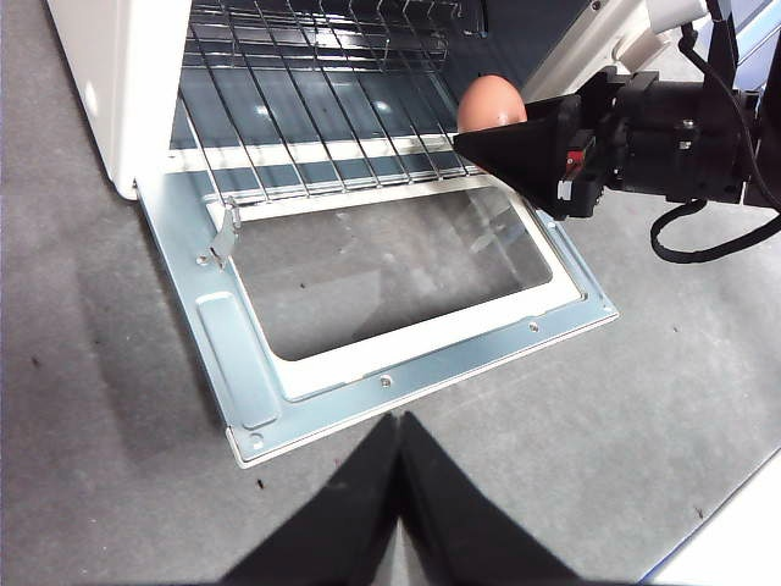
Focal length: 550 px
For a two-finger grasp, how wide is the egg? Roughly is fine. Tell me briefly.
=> Roughly 0.04 m.
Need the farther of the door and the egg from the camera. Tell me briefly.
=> The egg is further away.
